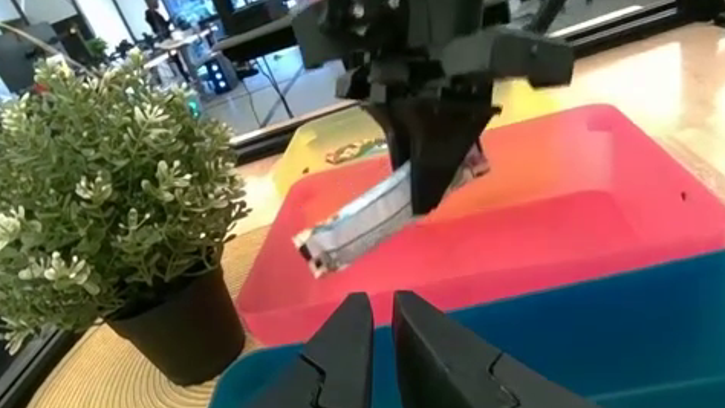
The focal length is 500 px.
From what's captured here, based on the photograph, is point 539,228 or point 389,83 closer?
point 389,83

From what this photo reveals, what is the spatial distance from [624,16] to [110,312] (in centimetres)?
72.2

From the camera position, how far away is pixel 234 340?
35.1 cm

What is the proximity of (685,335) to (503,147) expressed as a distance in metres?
0.189

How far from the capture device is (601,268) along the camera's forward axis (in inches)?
9.18

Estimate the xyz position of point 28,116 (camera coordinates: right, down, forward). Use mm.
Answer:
(-190, -50, 269)

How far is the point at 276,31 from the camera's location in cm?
121.7

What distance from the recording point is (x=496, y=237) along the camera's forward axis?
14.79 inches

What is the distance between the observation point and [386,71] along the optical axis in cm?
28.9

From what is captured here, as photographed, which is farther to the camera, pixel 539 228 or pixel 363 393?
pixel 539 228

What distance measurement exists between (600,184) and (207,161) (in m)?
0.280

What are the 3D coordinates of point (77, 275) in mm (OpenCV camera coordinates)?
(-148, 37, 246)

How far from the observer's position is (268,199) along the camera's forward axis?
605mm

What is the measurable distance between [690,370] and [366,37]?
227 mm

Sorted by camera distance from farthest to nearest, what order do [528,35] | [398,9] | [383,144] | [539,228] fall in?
[383,144] → [539,228] → [398,9] → [528,35]

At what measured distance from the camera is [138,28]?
14.332 ft

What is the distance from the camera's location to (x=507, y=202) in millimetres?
403

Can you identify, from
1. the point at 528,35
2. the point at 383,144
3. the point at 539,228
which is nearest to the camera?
the point at 528,35

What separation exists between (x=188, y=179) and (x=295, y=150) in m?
0.348

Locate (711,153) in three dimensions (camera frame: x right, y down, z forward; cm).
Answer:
(26.2, -3.8, 38.8)

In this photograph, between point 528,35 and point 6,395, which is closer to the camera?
point 528,35

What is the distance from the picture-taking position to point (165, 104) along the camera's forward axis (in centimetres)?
29.2

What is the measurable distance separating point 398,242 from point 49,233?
257 millimetres
